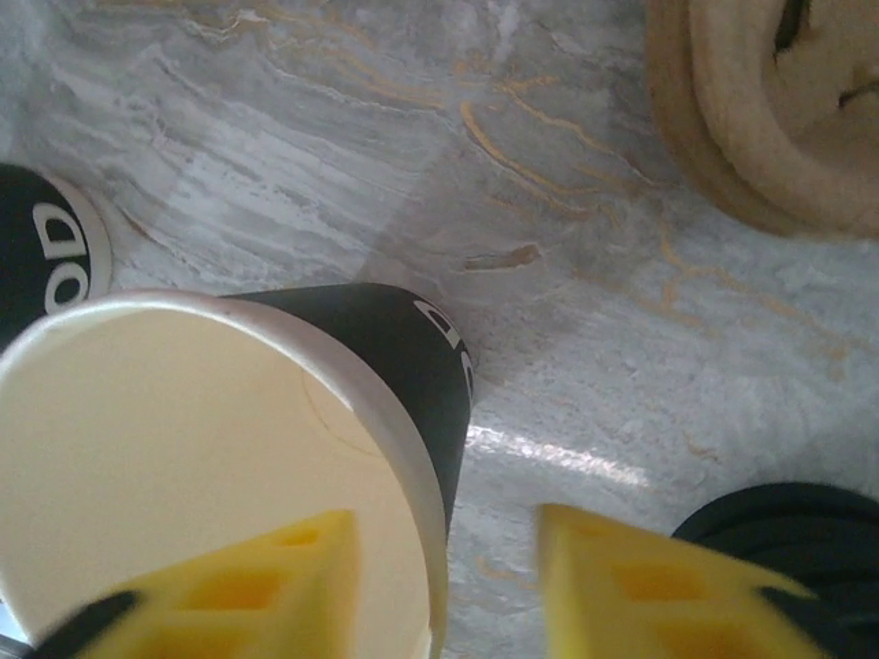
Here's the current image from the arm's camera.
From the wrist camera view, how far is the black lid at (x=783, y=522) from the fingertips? 0.119 m
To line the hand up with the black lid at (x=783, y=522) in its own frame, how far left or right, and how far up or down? 0.099 m to the right, 0.045 m down
